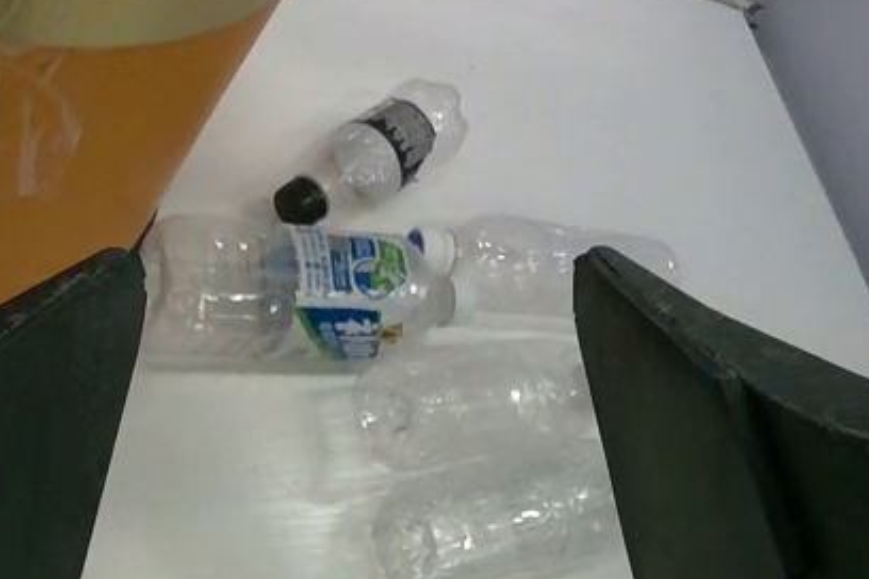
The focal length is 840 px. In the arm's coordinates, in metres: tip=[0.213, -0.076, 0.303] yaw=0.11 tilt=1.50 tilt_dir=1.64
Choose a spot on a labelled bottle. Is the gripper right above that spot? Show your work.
Labelled bottle: at (516, 262)
Where the gripper would land: (44, 542)
Gap right in the image ≈ 0.253 m
Gap up in the image ≈ 0.188 m
Image right, in the arm's axes = (cos(yaw), sin(yaw)) = (cos(0.11), sin(0.11)) = (0.994, 0.110)
Image up, in the arm's axes = (-sin(yaw), cos(yaw)) = (-0.110, 0.994)
Move = gap right * image right + gap up * image up = 0.253 * (0.994, 0.110) + 0.188 * (-0.110, 0.994) = (0.231, 0.215) m
Goal = tip + move = (0.213, -0.076) + (0.231, 0.215) = (0.444, 0.139) m
Distance to move = sqrt(0.231^2 + 0.215^2) = 0.316 m
Lined up (within 0.02 m)? 0.316 >= 0.02, so no
